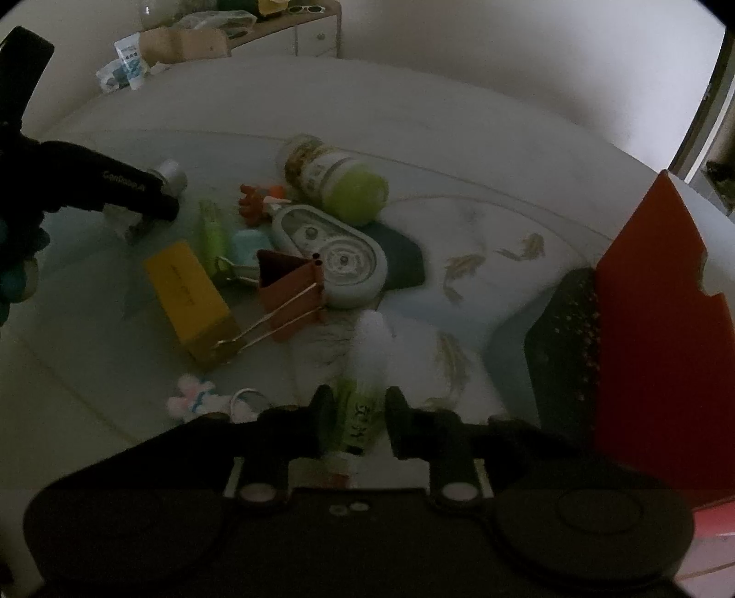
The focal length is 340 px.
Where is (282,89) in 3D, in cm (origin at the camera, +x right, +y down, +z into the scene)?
(-10.8, -30.6, 37.9)

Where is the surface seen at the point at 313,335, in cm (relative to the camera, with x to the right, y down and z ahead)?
(-2.7, 1.1, 18.8)

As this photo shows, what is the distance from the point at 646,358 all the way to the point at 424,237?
167 mm

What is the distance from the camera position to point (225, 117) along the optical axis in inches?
13.11

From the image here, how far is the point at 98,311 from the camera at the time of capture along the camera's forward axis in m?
0.189

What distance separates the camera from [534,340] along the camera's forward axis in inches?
7.61

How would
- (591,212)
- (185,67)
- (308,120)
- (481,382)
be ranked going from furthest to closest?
(185,67) → (308,120) → (591,212) → (481,382)

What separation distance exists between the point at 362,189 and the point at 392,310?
0.079 metres

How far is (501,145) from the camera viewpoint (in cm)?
32.0

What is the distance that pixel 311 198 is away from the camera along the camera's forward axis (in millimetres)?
219

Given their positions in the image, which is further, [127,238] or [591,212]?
[591,212]

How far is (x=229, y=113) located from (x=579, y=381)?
0.442m

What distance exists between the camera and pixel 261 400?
0.545 ft

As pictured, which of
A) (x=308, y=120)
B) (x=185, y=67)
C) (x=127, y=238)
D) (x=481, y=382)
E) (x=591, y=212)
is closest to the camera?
(x=481, y=382)

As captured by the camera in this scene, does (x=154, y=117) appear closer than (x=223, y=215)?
No

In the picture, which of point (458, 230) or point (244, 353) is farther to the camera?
point (458, 230)

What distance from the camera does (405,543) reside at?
4.4 centimetres

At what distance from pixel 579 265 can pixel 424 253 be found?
132 millimetres

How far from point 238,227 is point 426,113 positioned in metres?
0.267

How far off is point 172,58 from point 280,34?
27.4 centimetres

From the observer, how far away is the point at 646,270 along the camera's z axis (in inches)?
6.13

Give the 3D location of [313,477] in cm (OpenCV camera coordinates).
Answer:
(-2.2, 7.2, 13.9)

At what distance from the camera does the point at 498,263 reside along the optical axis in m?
0.225
